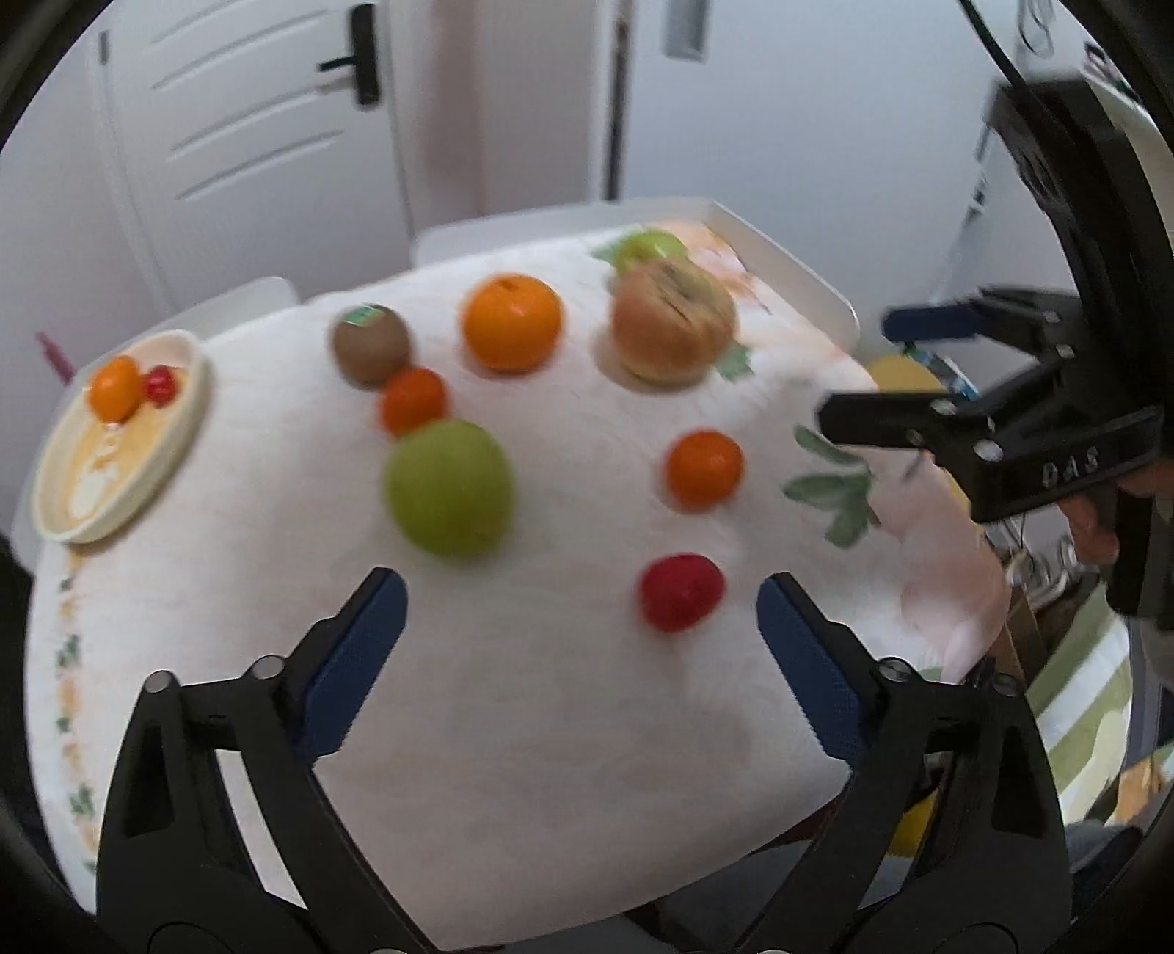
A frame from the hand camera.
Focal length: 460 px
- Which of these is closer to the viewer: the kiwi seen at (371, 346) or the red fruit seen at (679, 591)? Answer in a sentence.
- The red fruit is nearer.
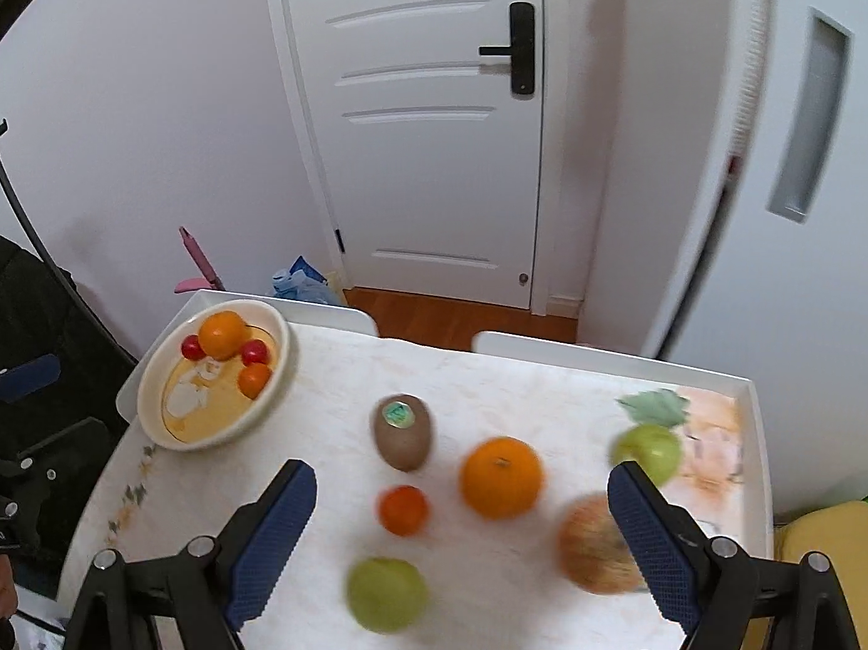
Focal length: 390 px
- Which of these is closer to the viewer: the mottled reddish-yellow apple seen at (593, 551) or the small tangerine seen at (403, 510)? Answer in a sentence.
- The mottled reddish-yellow apple is nearer.
